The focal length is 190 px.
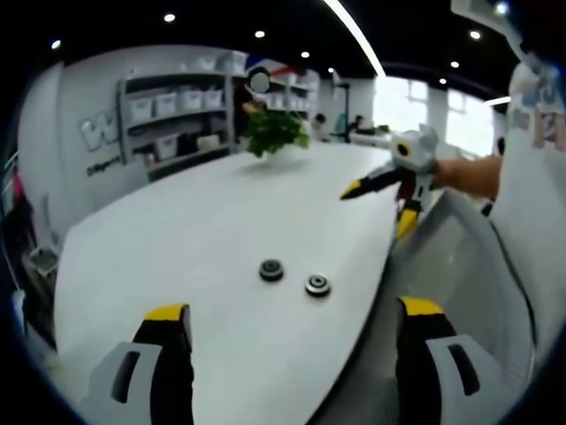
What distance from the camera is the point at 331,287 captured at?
29.9cm

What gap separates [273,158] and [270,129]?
160 mm

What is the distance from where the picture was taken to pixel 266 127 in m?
0.80

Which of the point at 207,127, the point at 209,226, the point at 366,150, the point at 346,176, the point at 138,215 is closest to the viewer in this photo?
the point at 209,226

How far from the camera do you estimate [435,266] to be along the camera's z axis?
0.755ft

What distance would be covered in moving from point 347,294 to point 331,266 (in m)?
0.07

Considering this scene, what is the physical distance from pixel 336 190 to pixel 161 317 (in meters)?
0.65

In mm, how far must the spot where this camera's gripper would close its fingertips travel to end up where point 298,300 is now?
180

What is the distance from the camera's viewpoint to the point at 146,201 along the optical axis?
65.2 cm

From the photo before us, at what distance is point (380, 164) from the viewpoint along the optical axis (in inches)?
41.10

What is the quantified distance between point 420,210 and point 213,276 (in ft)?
1.25

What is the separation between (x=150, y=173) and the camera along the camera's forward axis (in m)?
1.99

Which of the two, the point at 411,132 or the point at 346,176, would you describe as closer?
the point at 411,132

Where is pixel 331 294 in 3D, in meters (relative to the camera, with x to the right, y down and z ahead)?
(0.068, 0.127, 0.286)

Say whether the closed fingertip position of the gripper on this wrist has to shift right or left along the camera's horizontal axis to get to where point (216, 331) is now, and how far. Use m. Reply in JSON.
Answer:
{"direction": "left", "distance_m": 0.112}

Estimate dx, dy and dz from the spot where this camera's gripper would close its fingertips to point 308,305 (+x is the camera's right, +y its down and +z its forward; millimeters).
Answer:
(25, 79, 153)

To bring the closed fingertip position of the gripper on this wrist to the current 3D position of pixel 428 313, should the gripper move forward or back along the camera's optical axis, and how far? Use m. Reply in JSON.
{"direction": "back", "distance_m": 0.042}

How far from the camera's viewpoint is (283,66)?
319.9 centimetres

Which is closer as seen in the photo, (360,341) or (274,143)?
(360,341)

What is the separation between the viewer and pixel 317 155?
1194mm

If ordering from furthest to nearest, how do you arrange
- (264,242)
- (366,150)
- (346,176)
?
(366,150) > (346,176) > (264,242)

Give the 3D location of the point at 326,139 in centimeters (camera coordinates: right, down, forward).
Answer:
(42.7, -89.4, 200.5)

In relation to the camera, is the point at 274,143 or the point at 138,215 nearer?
the point at 138,215

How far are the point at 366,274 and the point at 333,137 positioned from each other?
79.58 inches

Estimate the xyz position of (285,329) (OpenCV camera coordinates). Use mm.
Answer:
(-6, 160, 234)

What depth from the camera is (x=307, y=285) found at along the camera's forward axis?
0.933 feet

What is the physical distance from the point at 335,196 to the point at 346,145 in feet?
4.10
